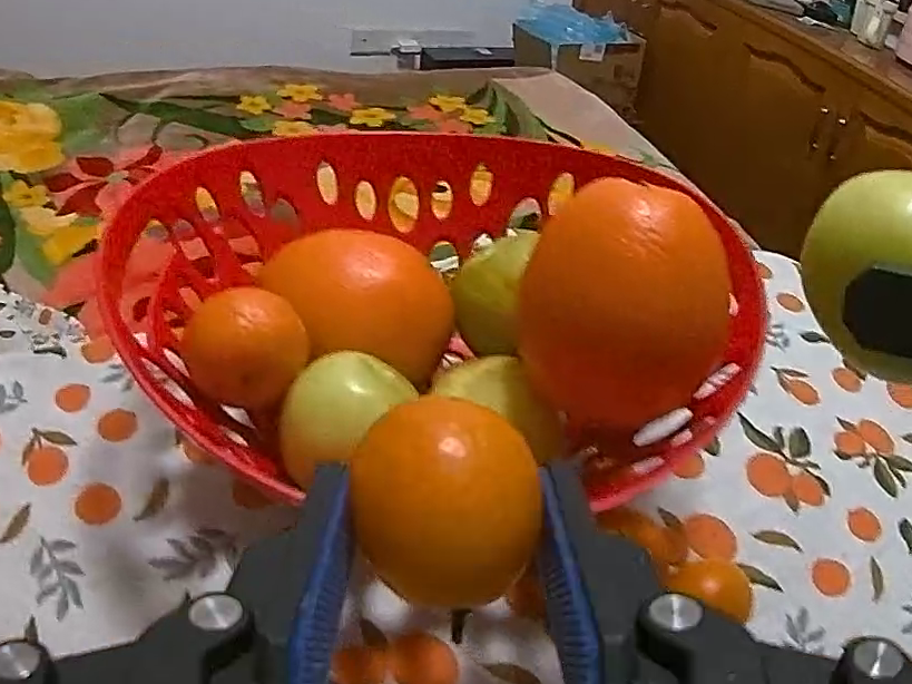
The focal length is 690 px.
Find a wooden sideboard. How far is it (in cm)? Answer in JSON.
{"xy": [791, 101], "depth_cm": 141.9}
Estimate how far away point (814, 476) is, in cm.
30.4
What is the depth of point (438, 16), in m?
2.112
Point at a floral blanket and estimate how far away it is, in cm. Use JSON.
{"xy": [11, 146], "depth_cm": 94.7}
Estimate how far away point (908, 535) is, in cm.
27.6
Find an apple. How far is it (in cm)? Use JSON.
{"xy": [902, 257], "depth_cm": 12.5}
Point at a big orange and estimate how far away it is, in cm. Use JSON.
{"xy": [624, 302], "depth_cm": 20.9}
